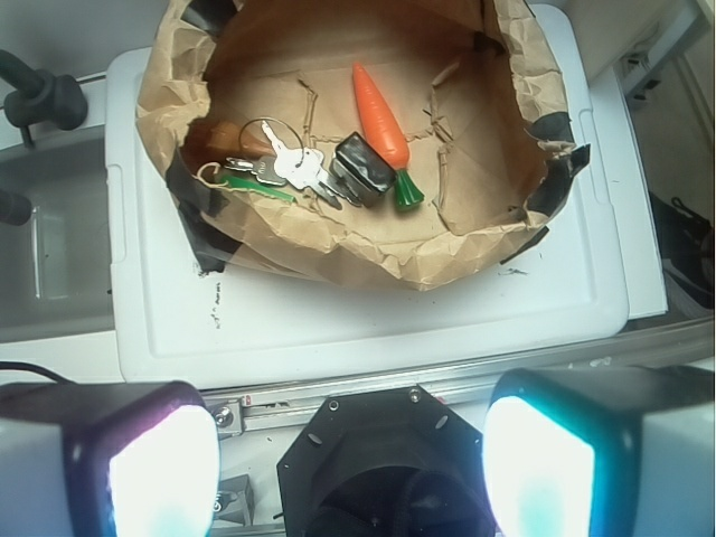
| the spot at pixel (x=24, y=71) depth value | 278 millimeters |
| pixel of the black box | (x=359, y=169) |
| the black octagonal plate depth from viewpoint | 199 millimeters |
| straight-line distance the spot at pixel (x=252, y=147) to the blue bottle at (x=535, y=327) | no blue bottle in this image |
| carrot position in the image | (x=378, y=112) |
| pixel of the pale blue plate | not in this picture |
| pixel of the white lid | (x=369, y=323) |
